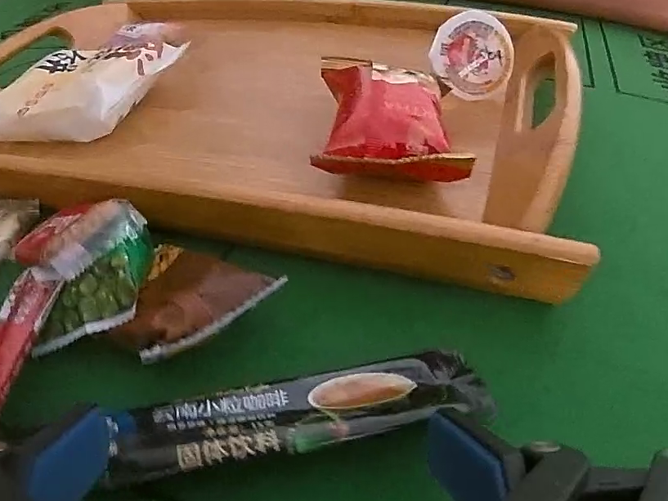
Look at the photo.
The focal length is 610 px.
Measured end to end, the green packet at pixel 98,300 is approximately 59 millimetres.
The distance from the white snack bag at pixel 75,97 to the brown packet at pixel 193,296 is 155 millimetres.
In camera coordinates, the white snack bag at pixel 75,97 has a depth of 299 millimetres.
